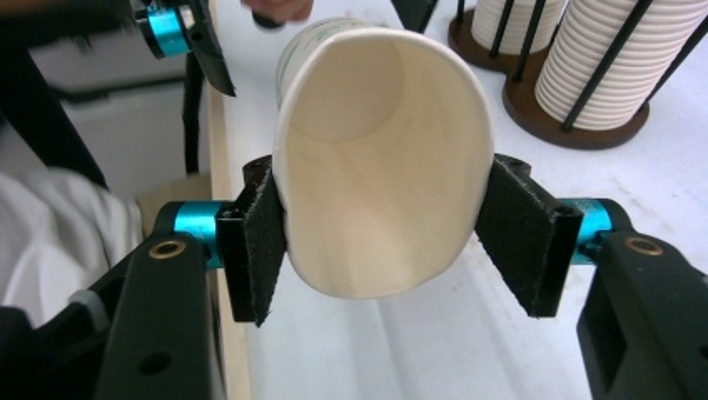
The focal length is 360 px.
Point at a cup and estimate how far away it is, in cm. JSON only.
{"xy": [381, 149], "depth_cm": 13.9}
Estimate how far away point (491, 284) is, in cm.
21.1
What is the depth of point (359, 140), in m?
0.149
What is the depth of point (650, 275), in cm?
6.1
